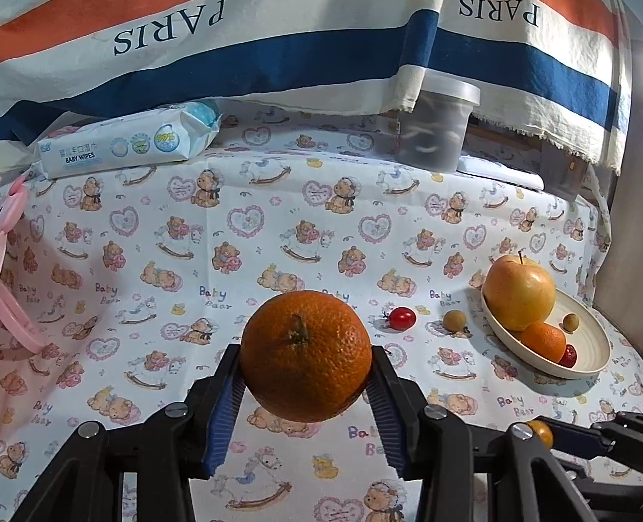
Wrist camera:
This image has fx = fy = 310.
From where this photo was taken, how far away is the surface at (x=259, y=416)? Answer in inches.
7.5
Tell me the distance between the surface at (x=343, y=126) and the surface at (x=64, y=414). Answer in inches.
18.1
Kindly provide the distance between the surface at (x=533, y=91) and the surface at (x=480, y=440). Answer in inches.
15.2
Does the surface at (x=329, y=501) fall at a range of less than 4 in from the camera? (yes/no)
no
